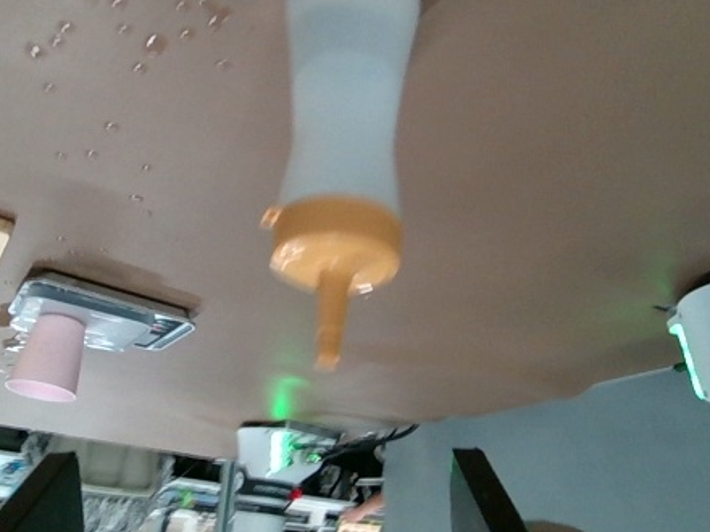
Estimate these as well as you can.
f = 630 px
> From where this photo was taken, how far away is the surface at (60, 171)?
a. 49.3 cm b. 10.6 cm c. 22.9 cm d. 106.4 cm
a
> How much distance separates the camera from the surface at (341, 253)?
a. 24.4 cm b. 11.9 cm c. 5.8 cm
a
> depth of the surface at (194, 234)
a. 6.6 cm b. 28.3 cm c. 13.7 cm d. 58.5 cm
d
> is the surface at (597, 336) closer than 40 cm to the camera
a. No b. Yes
a
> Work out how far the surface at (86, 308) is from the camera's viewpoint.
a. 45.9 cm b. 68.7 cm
b
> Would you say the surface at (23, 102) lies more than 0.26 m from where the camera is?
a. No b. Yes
b
